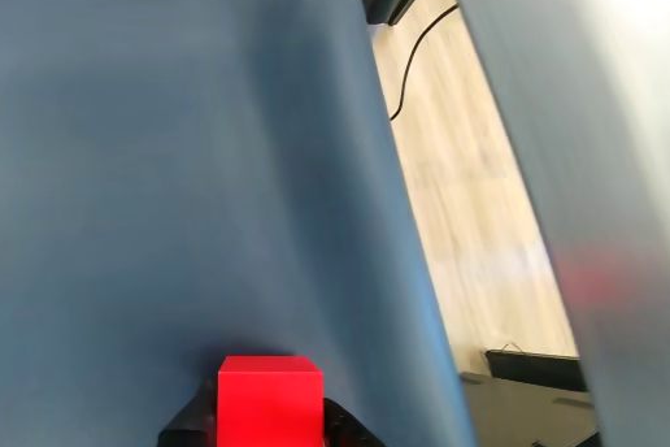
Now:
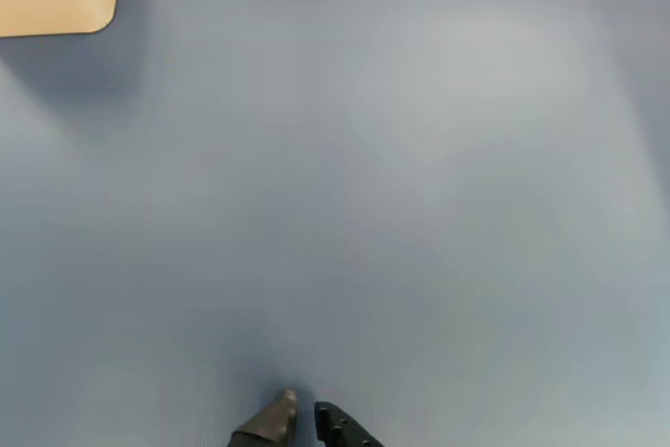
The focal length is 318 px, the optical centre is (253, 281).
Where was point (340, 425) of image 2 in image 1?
on the gripper
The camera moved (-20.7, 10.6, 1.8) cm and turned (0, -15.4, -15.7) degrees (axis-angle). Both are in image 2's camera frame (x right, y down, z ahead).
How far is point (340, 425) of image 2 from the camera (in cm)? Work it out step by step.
Match in image 1: it moves with the camera, so can't triangulate
Depth ≈ 10.2 cm
